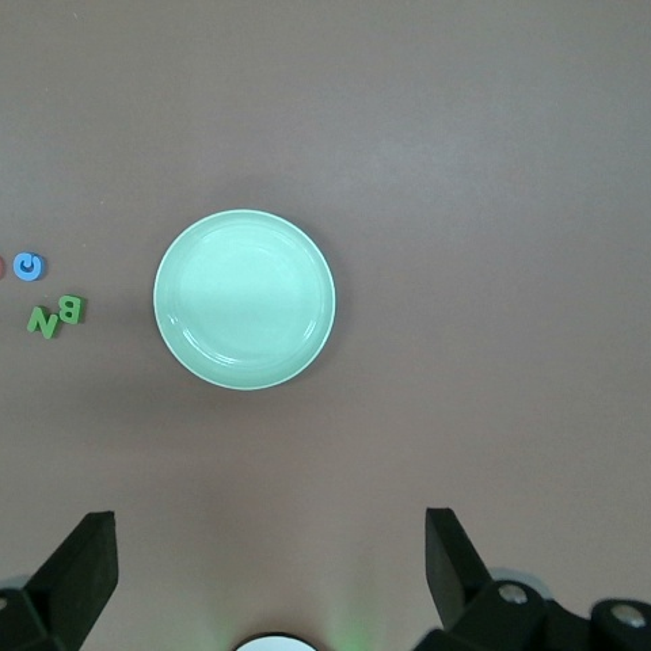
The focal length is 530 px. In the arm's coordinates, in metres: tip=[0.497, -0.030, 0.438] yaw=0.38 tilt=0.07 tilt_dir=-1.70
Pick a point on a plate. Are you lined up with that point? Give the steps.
Plate: pixel (243, 281)
Going straight down, the gripper lands at: (305, 311)
Offset right in the image ≈ -0.069 m
Offset up in the image ≈ 0.035 m
Image right, in the arm's axes = (cos(yaw), sin(yaw)) = (cos(0.38), sin(0.38)) = (0.929, 0.371)
Image up, in the arm's axes = (-sin(yaw), cos(yaw)) = (-0.371, 0.929)
Move = offset right * image right + offset up * image up = -0.069 * (0.929, 0.371) + 0.035 * (-0.371, 0.929) = (-0.077, 0.007) m
Goal = tip + move = (0.497, -0.030) + (-0.077, 0.007) = (0.420, -0.023) m
Length of the move = sqrt((-0.077)^2 + 0.007^2) = 0.077 m
Lined up (within 0.02 m)? 0.077 >= 0.02, so no
